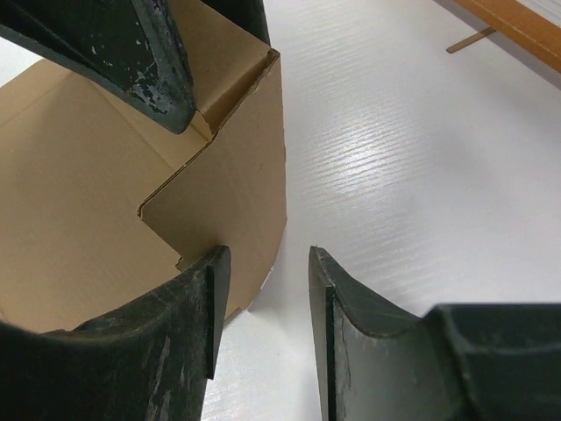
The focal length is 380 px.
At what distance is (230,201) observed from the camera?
5.26 inches

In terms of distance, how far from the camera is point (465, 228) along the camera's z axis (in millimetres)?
212

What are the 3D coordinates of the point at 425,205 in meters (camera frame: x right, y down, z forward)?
(0.085, -0.003, 0.221)

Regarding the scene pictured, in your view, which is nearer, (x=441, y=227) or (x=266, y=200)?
(x=266, y=200)

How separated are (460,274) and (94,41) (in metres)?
0.195

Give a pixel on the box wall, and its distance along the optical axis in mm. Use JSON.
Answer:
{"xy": [241, 193], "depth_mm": 138}

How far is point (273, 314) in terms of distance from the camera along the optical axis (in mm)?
208

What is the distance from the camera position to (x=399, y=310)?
0.274ft

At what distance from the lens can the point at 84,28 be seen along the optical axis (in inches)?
3.88

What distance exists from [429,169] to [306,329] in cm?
11.9

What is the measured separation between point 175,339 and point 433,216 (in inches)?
6.94

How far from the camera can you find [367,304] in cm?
8.8

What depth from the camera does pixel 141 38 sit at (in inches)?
3.76

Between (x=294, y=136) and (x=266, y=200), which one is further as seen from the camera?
(x=294, y=136)

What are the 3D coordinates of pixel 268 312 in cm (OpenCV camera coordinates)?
(-0.6, 5.6, 20.9)

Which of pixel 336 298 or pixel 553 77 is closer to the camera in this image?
pixel 336 298

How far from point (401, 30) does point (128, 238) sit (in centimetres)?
23.9

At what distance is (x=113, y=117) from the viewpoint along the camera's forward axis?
0.262m
